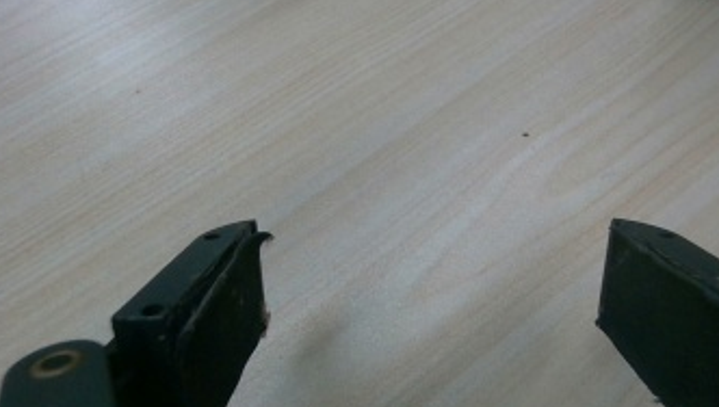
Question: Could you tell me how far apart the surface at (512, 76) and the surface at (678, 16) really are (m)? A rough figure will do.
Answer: 0.07 m

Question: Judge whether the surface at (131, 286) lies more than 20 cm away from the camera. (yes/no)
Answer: no

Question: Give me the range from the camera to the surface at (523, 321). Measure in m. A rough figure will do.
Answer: 0.12 m

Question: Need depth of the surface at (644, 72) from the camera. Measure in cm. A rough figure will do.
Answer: 15 cm

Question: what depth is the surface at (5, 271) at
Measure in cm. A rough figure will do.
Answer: 14 cm

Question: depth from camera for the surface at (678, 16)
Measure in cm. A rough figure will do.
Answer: 17 cm

